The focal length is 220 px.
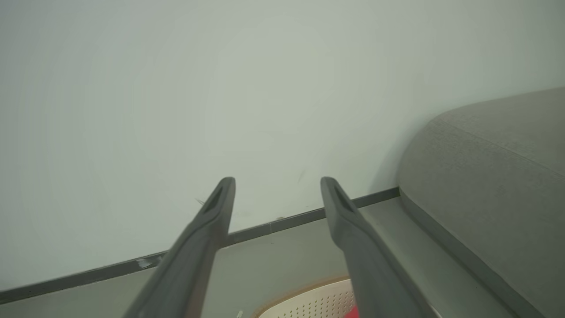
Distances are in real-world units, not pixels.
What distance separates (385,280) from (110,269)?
74.1 centimetres

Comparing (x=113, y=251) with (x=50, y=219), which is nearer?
(x=50, y=219)

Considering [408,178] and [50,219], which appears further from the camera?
[408,178]

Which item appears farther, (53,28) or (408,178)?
(408,178)

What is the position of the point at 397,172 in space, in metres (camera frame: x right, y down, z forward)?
(0.368, 0.064, 0.691)

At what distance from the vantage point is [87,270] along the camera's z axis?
21.19 inches

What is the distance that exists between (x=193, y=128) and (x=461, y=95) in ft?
2.290

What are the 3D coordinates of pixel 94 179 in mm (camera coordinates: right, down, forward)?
(-381, 53, 426)

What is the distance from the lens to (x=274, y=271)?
554mm

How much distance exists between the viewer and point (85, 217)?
462mm

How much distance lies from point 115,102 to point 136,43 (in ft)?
0.364

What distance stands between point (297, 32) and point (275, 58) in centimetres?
6.0

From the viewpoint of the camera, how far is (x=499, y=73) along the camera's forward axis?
57.9 cm

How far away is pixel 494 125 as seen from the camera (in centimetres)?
42.4

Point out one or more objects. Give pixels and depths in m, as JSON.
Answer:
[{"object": "seat", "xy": [494, 176], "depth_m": 0.390}, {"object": "basket", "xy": [309, 304], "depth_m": 0.387}]

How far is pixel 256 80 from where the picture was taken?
1.368 feet

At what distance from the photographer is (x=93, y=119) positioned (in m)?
0.372

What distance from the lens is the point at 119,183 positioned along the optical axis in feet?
1.462
